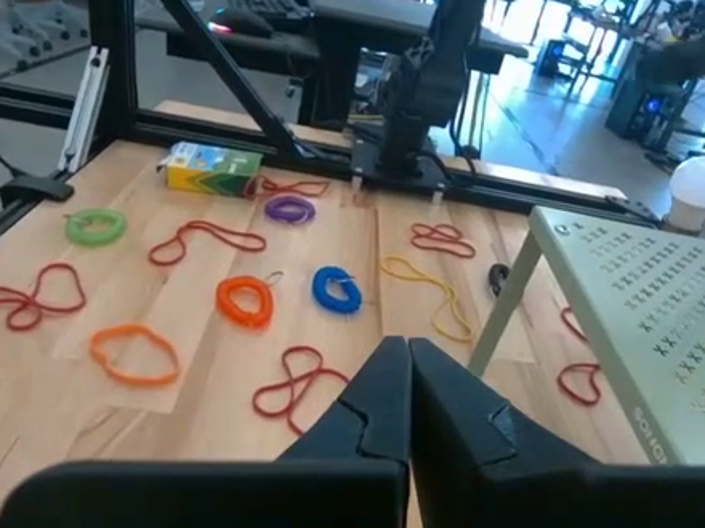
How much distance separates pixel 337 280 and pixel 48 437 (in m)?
0.25

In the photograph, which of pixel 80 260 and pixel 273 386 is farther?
pixel 80 260

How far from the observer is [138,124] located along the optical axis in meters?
0.67

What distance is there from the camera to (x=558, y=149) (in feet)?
11.65

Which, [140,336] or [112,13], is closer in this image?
[140,336]

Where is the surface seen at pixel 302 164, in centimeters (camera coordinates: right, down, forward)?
(-6.4, -12.8, 67.1)

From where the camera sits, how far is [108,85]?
24.46 inches

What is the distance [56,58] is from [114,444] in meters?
3.90

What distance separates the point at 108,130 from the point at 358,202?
319mm

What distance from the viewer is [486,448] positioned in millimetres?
61

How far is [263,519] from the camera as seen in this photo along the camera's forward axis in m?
0.03

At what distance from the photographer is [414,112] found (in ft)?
2.08

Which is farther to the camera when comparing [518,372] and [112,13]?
[112,13]

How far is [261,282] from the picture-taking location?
451 millimetres

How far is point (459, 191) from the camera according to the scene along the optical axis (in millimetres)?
685

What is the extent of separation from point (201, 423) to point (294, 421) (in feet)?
0.19

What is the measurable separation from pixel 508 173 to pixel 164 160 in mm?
487

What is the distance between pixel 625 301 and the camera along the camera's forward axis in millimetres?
241

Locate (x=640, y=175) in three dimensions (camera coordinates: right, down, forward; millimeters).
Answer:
(1953, -603, 3467)

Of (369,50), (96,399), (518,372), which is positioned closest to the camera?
(96,399)

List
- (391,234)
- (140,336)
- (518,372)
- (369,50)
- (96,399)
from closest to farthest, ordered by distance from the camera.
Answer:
1. (96,399)
2. (140,336)
3. (518,372)
4. (391,234)
5. (369,50)

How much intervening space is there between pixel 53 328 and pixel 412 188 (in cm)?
44.1

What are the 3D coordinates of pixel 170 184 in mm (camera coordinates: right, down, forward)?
(-198, -86, 572)
